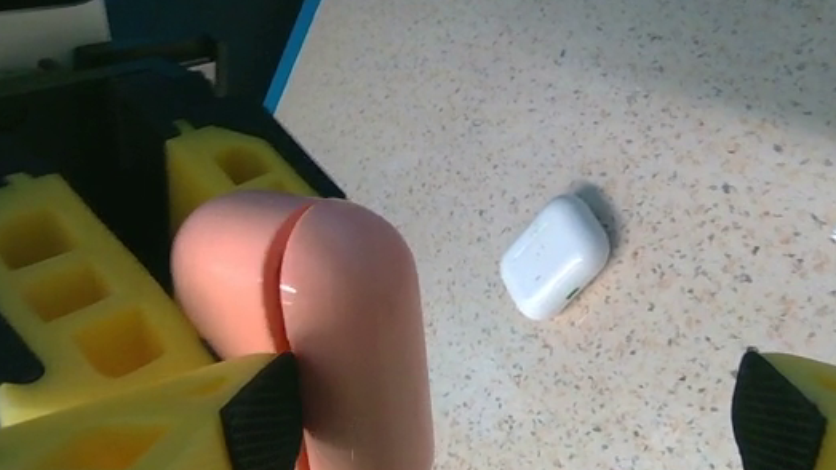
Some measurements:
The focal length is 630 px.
will need to grip the white charging case near [561, 250], how wide is it
In cm, please.
=> ~4.0 centimetres
Longest side of the white charging case near [561, 250] — how long? In cm, please.
=> ~5.7 centimetres
Between the salmon-pink charging case near [277, 272] and the white charging case near [561, 250], which is nearer the lens?
=> the salmon-pink charging case
